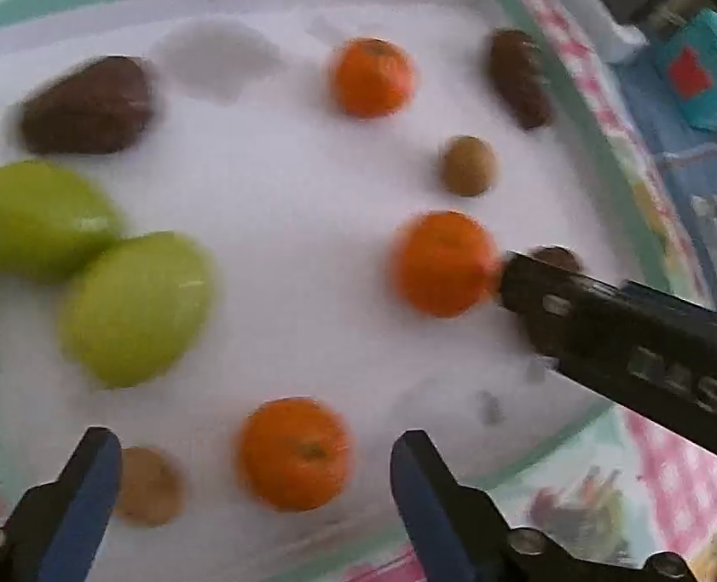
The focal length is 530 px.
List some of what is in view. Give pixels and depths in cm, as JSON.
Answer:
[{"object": "small brown round fruit", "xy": [149, 485], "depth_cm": 13.4}, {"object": "dark wrinkled avocado", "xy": [87, 116], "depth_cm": 15.2}, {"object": "white sheet", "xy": [311, 175], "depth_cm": 20.7}]

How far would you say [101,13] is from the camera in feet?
0.60

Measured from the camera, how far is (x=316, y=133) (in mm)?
215

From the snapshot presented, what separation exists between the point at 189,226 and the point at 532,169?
177 mm

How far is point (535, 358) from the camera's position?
0.23m

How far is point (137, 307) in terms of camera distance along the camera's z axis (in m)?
0.13

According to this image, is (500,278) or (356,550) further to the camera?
(500,278)

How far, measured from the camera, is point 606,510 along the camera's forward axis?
0.22m

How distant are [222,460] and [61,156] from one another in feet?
0.41

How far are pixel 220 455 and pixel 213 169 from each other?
0.348 feet

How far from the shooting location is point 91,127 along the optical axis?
154 mm

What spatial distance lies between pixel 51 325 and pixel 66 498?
94 mm

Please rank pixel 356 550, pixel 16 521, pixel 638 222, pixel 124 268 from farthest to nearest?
pixel 638 222
pixel 356 550
pixel 124 268
pixel 16 521

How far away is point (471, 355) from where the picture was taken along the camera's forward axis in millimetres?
213

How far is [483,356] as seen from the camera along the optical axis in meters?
0.22

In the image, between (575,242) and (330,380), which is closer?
(330,380)

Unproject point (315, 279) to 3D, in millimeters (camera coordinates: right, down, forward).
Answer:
(-16, -4, 195)

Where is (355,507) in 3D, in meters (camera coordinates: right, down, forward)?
(0.001, 0.077, 0.177)
